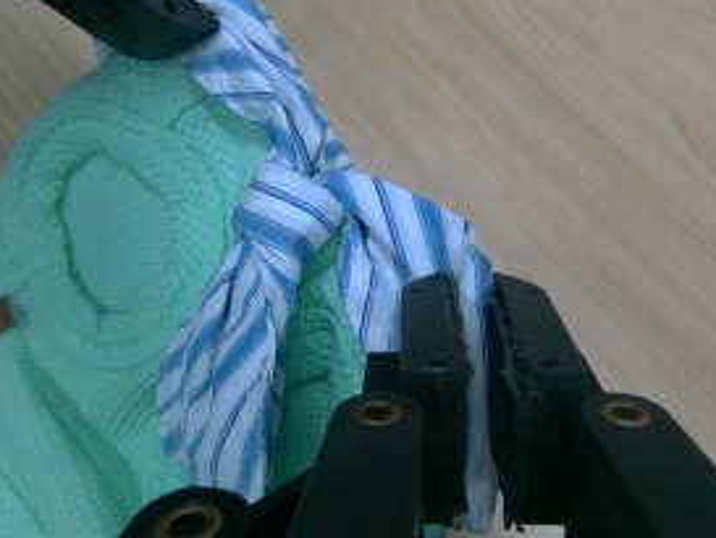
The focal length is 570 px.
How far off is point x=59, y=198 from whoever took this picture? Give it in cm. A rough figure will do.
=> 14
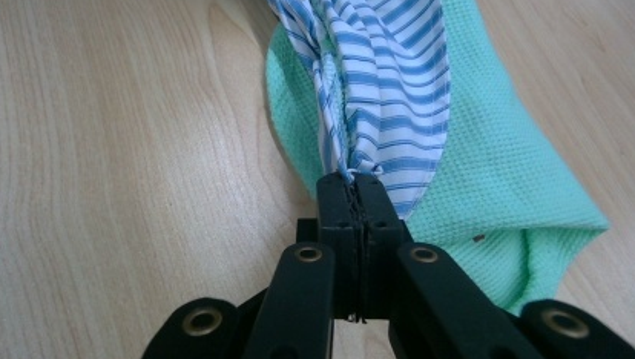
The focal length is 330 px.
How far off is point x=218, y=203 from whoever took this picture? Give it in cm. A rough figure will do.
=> 12
